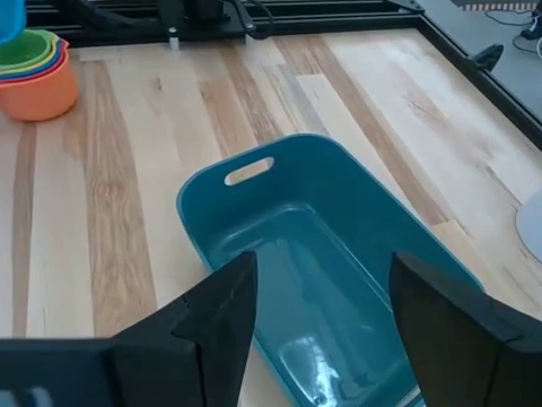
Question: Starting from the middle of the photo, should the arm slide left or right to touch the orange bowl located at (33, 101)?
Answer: left

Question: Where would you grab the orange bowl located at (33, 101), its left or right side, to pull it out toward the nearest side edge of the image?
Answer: left

